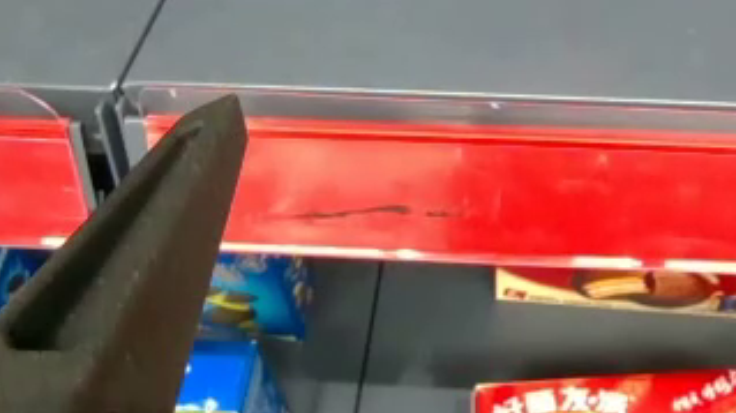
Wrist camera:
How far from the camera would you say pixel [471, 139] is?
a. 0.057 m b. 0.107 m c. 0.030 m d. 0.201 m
d

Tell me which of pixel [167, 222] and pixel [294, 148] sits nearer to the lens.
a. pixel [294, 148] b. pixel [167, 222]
b

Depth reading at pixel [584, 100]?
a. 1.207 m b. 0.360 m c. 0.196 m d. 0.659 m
c

